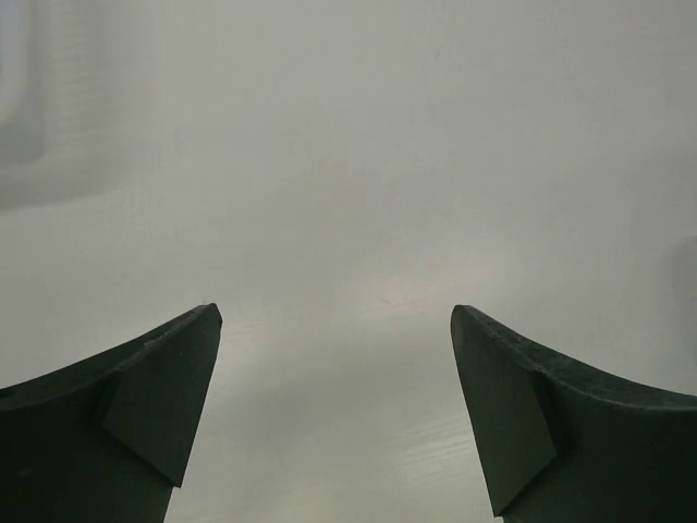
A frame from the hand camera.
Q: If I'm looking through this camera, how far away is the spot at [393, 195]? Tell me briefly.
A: Roughly 0.386 m from the viewpoint.
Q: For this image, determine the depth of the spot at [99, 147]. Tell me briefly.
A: It's 0.355 m away.
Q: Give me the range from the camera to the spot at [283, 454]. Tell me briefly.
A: 0.325 m.
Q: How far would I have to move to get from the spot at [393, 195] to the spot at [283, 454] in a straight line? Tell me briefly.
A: They're about 0.235 m apart.
